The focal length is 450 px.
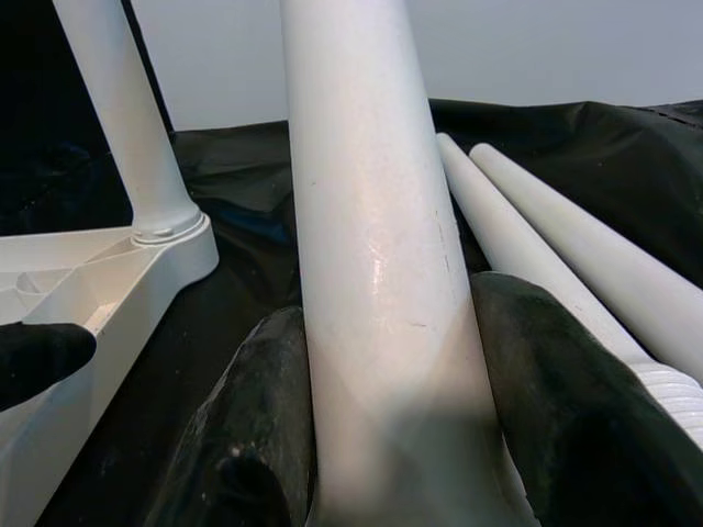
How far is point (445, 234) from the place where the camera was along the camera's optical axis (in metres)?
0.09

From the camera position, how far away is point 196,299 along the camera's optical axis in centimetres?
30.4

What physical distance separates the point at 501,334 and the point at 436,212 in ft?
0.09

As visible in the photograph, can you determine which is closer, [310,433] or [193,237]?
[310,433]

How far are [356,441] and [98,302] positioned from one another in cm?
26.8

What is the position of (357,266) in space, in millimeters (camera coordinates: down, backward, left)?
(1, -83, -1)

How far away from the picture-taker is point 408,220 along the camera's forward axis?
3.38 inches

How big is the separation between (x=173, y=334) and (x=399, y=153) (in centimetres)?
22.5

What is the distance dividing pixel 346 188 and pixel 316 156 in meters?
0.01

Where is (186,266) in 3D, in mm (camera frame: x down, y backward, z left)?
(5, -305, 114)

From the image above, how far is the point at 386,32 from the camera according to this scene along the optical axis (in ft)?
0.35

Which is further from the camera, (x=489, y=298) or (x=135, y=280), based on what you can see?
(x=135, y=280)

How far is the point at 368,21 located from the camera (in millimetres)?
106

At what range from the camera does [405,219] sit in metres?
0.09

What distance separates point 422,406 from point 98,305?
275mm

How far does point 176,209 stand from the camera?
0.996 ft

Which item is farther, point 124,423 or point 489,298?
point 124,423

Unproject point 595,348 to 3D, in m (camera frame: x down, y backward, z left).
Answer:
(0.013, -0.063, -0.035)

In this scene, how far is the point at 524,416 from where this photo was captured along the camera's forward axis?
0.06 meters

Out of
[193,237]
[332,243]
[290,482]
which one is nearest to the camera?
[290,482]

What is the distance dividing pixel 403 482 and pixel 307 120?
77 millimetres

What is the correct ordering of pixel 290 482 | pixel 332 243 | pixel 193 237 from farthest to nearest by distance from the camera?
pixel 193 237
pixel 332 243
pixel 290 482

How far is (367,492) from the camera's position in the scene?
0.230 feet
